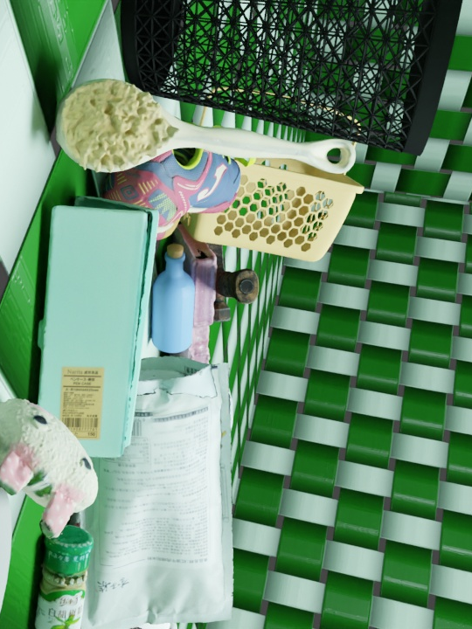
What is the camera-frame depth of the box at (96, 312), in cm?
57.2
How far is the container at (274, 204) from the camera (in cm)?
90.0
